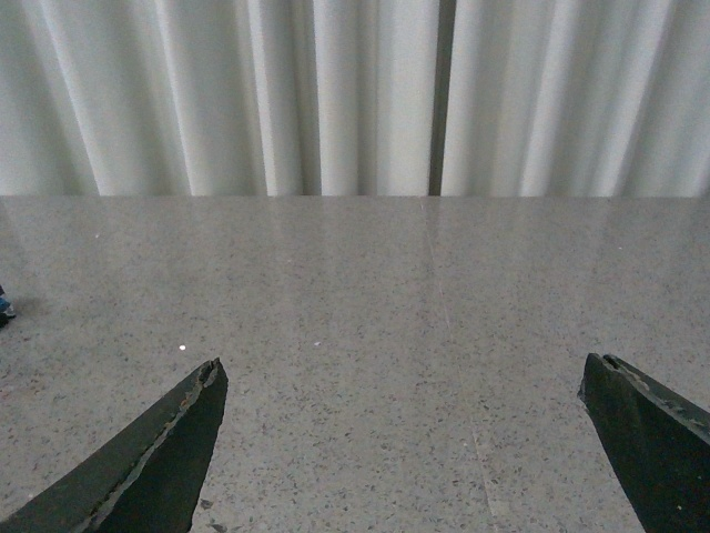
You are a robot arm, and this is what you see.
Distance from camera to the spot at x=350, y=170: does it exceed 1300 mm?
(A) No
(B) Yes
A
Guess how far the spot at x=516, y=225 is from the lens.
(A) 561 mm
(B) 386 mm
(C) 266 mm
A
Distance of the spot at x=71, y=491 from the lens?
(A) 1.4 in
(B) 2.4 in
B
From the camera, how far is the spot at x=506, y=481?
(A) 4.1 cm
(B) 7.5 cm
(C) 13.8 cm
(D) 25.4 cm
D
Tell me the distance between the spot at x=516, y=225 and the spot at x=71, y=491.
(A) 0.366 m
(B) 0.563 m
B
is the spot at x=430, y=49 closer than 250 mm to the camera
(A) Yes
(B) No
B
